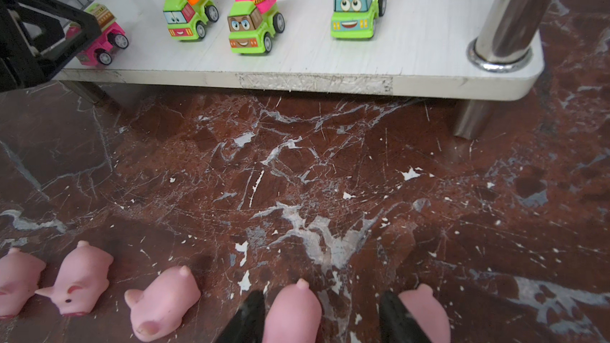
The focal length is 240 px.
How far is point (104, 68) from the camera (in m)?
0.24
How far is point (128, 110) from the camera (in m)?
0.31
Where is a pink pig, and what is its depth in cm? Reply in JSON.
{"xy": [77, 289], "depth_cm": 17.7}
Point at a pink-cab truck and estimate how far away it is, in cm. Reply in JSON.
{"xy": [96, 55], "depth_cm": 23.5}
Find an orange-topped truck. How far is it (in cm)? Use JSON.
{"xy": [189, 10], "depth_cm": 20.6}
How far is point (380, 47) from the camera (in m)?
0.16
